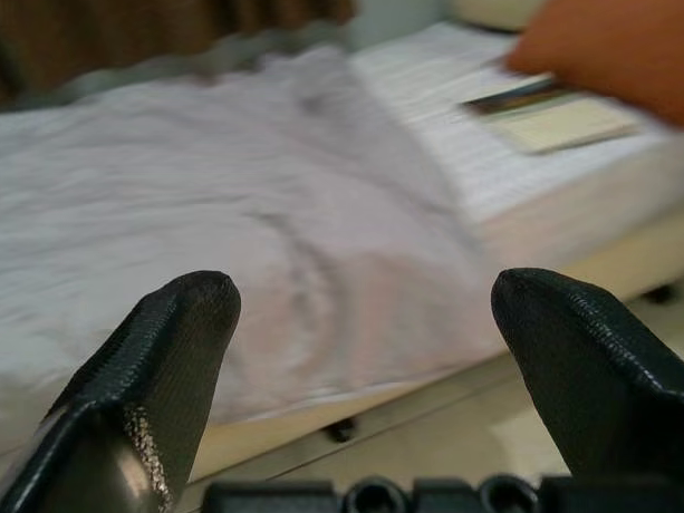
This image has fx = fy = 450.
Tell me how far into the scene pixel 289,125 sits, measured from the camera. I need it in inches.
Roughly 35 in
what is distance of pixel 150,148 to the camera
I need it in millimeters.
Roughly 900 mm
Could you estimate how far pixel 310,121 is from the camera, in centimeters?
Roughly 89 cm
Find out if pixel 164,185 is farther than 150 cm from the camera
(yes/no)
No
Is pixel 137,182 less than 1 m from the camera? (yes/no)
Yes
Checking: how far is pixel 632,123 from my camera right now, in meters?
Roughly 0.77 m
